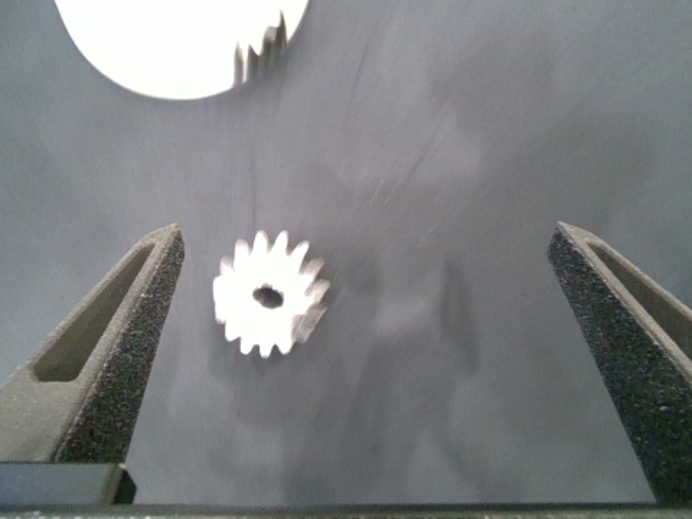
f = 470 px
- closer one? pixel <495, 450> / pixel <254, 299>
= pixel <254, 299>
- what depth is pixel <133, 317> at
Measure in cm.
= 9.0
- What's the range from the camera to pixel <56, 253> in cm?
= 23.1
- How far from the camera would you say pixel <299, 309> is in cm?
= 20.5
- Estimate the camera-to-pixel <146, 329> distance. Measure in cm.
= 9.7
